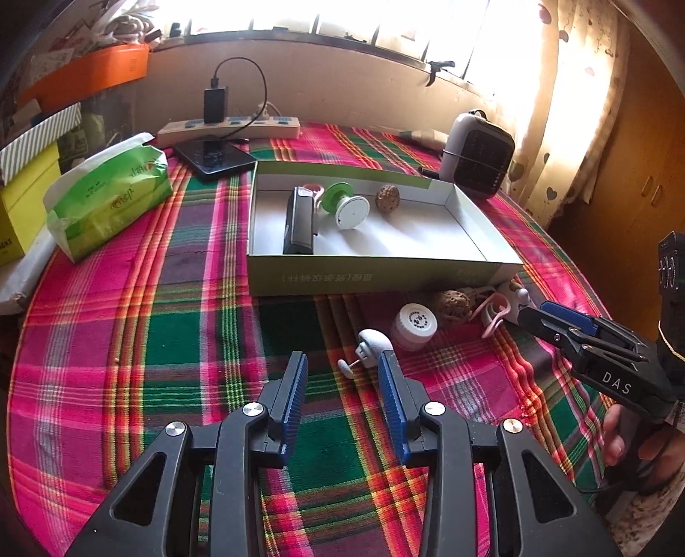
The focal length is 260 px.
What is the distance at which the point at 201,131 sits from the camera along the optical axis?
331 millimetres

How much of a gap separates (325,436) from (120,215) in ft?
0.80

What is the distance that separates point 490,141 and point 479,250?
19.8cm

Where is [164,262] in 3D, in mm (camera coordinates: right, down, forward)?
(-137, -22, 170)

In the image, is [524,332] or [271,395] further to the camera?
[524,332]

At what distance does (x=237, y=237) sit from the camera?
20.2cm

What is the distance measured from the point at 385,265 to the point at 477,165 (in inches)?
12.02

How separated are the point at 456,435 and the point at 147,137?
0.31 m

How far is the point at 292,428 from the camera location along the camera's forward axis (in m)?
0.08

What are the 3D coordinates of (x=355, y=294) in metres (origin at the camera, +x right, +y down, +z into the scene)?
(0.009, 0.002, 0.186)

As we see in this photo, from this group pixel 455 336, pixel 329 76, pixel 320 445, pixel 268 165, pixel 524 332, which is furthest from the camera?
pixel 329 76

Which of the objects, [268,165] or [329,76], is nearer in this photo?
[268,165]

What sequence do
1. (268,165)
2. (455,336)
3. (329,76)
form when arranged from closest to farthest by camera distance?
(455,336), (268,165), (329,76)

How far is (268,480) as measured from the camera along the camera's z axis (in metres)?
0.10

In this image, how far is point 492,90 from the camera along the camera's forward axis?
520mm

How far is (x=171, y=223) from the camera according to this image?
200 mm

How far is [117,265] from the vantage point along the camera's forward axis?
0.512 ft

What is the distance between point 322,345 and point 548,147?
98.1cm

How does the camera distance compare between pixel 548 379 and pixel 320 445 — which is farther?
pixel 548 379

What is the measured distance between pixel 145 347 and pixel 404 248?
22.1 centimetres

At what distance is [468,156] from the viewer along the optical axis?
0.33m

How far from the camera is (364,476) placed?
0.360 feet

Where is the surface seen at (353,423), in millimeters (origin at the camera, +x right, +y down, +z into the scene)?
(6, 70, 128)
